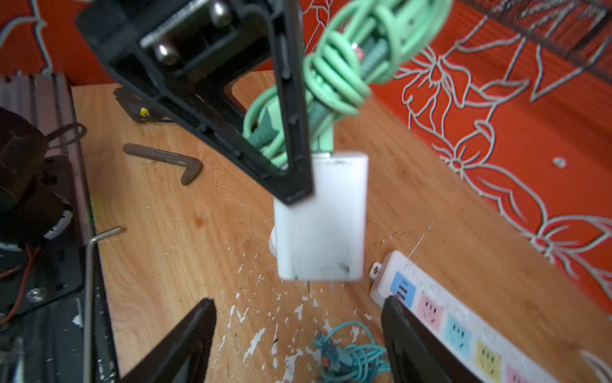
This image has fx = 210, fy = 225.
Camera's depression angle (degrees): 51 degrees
